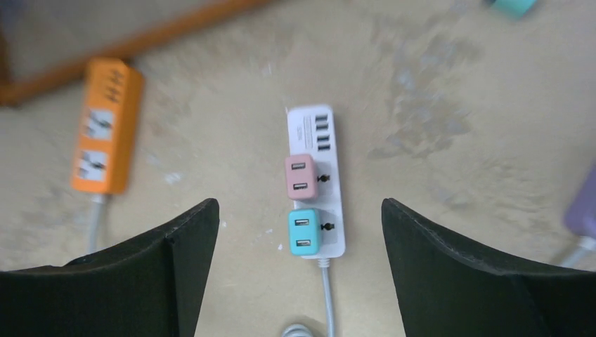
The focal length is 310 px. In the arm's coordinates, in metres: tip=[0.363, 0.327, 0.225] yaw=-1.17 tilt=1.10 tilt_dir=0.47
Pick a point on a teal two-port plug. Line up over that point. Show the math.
Teal two-port plug: pixel (303, 217)
Spot straight below the gripper: (327, 220)
Error right in the picture ≈ -0.018 m
Error up in the picture ≈ 0.000 m
Picture right, in the arm's axes = (cos(yaw), sin(yaw)) = (cos(-1.17), sin(-1.17)) = (0.390, -0.921)
Picture up, in the arm's axes = (-sin(yaw), cos(yaw)) = (0.921, 0.390)
Move = error right · picture right + error up · picture up = -0.018 · (0.390, -0.921) + 0.000 · (0.921, 0.390) = (-0.007, 0.017) m
Target = tip + move = (0.363, 0.327) + (-0.007, 0.017) = (0.356, 0.344) m
Distance to move = √((-0.007)² + 0.017²) = 0.018 m
Already lined up (within 0.02 m)? 0.018 < 0.02, so yes
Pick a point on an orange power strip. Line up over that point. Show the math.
Orange power strip: pixel (114, 81)
Spot straight below the gripper: (327, 220)
Error right in the picture ≈ -0.249 m
Error up in the picture ≈ 0.168 m
Picture right, in the arm's axes = (cos(yaw), sin(yaw)) = (cos(-1.17), sin(-1.17)) = (0.390, -0.921)
Picture up, in the arm's axes = (-sin(yaw), cos(yaw)) = (0.921, 0.390)
Move = error right · picture right + error up · picture up = -0.249 · (0.390, -0.921) + 0.168 · (0.921, 0.390) = (0.058, 0.295) m
Target = tip + move = (0.363, 0.327) + (0.058, 0.295) = (0.421, 0.622) m
Distance to move = √(0.058² + 0.295²) = 0.301 m
Already lined up (within 0.02 m)? 0.301 ≥ 0.02, so no
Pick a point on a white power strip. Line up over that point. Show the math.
White power strip: pixel (311, 126)
Spot straight below the gripper: (327, 220)
Error right in the picture ≈ -0.014 m
Error up in the picture ≈ 0.098 m
Picture right, in the arm's axes = (cos(yaw), sin(yaw)) = (cos(-1.17), sin(-1.17)) = (0.390, -0.921)
Picture up, in the arm's axes = (-sin(yaw), cos(yaw)) = (0.921, 0.390)
Move = error right · picture right + error up · picture up = -0.014 · (0.390, -0.921) + 0.098 · (0.921, 0.390) = (0.085, 0.051) m
Target = tip + move = (0.363, 0.327) + (0.085, 0.051) = (0.448, 0.378) m
Distance to move = √(0.085² + 0.051²) = 0.099 m
Already lined up (within 0.02 m)? 0.099 ≥ 0.02, so no
